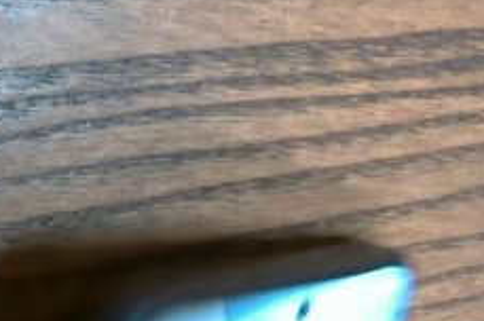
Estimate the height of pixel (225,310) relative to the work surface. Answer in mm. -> approx. 17mm
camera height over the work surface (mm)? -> approx. 91mm
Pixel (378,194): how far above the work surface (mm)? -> approx. 0mm
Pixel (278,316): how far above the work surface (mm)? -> approx. 17mm
